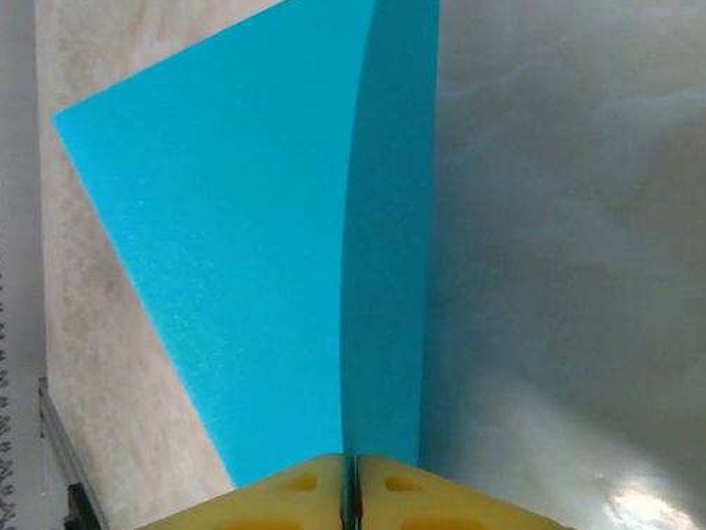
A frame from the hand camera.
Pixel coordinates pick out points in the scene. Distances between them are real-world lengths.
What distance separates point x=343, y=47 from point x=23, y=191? roughly 642mm
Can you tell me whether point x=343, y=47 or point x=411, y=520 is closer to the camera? point x=411, y=520
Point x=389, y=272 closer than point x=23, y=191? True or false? true
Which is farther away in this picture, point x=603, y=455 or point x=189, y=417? point x=189, y=417
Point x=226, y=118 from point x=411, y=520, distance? roughly 77mm
